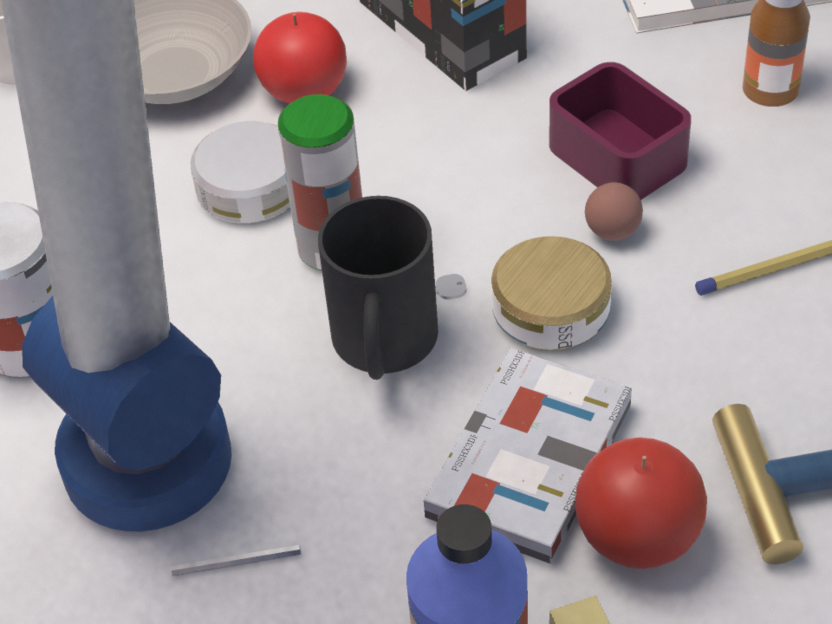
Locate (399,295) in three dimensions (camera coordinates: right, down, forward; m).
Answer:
(-0.011, -0.011, 1.147)

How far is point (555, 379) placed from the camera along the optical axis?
116.5 centimetres

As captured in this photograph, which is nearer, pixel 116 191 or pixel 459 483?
pixel 116 191

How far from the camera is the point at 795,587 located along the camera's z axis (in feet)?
3.519

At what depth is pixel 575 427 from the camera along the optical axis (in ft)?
3.731

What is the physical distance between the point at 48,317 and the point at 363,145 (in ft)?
1.216

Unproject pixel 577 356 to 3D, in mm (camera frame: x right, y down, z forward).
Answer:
(114, 31, 1205)

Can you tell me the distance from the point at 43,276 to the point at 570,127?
1.351 feet

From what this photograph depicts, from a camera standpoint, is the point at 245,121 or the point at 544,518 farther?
the point at 245,121

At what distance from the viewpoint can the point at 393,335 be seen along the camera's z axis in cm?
117.5

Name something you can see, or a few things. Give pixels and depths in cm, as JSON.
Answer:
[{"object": "can", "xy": [241, 172], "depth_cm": 129.5}, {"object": "key", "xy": [451, 286], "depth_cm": 125.0}]

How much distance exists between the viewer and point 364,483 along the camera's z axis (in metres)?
1.143

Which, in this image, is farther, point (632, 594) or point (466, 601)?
point (632, 594)

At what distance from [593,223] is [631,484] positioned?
0.899ft

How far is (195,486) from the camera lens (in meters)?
1.112

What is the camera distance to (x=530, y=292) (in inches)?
47.23

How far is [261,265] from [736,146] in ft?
1.253

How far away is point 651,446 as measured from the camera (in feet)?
3.478
